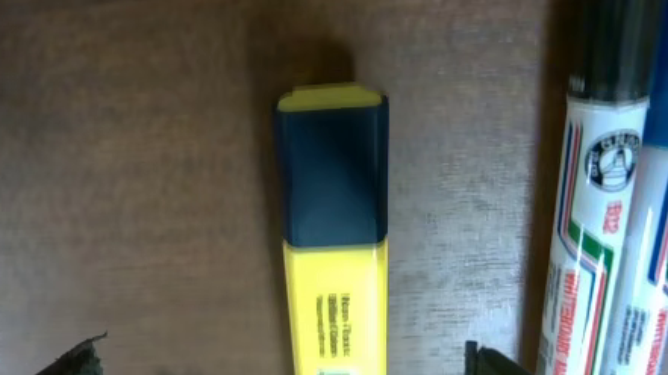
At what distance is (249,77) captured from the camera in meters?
0.114

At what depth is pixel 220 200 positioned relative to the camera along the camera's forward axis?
12.7cm

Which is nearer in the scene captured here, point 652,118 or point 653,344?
point 652,118

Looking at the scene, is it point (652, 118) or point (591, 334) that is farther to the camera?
point (591, 334)

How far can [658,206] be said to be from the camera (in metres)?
0.117

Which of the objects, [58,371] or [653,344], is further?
[653,344]

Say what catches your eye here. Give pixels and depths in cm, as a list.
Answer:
- highlighter [334, 285]: 11.9 cm

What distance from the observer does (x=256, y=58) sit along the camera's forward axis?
0.112 metres

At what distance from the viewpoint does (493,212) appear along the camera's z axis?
0.133 m

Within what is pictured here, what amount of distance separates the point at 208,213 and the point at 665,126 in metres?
0.106

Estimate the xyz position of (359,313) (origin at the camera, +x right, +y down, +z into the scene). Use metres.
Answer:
(0.006, 0.032, 0.123)

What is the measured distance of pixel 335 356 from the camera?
129mm

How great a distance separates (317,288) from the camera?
0.391ft

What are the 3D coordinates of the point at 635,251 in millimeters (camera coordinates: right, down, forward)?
(71, 15, 122)

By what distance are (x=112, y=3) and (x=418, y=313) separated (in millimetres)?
114

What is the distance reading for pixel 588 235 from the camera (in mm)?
120

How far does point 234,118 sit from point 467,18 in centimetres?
5.8

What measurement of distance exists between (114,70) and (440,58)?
0.076 meters
